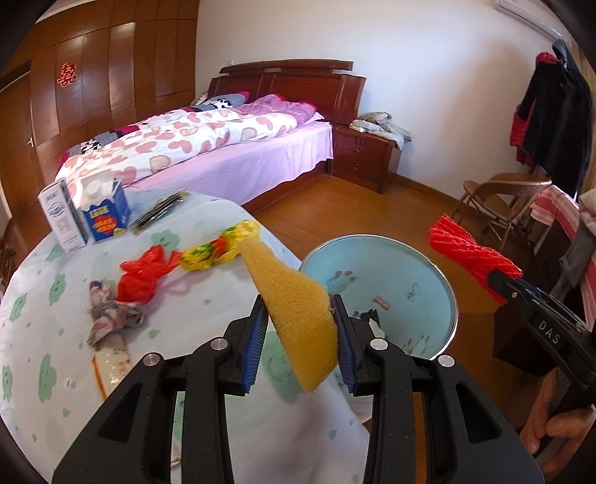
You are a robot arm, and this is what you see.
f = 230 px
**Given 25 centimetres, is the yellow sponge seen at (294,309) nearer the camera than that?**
Yes.

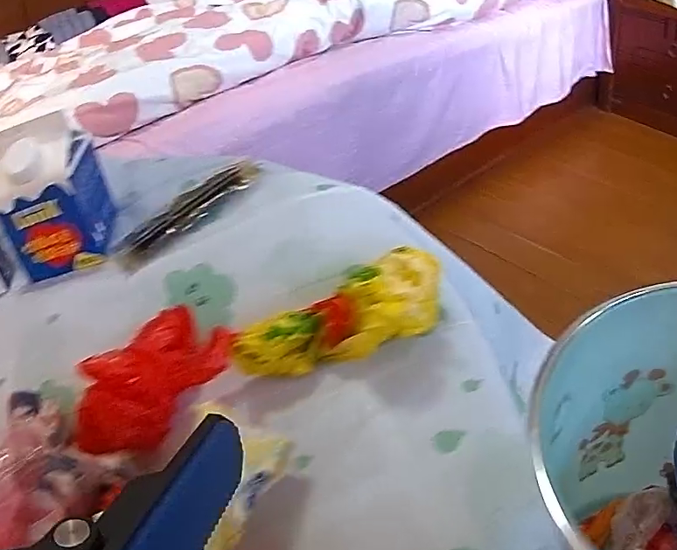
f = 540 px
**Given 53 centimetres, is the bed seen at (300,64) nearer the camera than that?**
No.

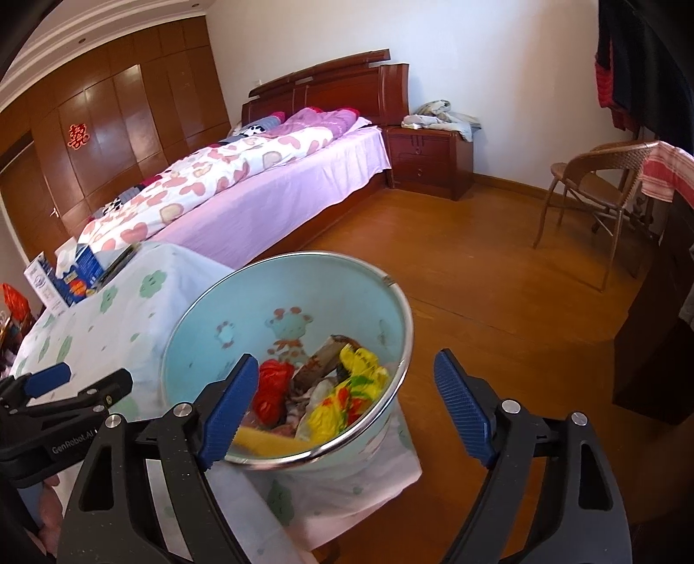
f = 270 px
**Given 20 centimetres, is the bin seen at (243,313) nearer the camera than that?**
No.

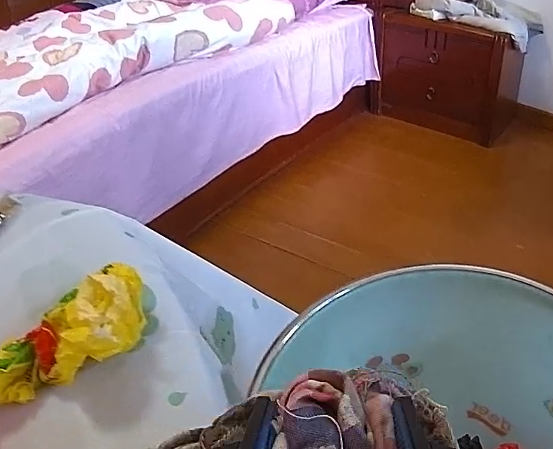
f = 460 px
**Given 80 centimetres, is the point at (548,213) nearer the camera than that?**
No.

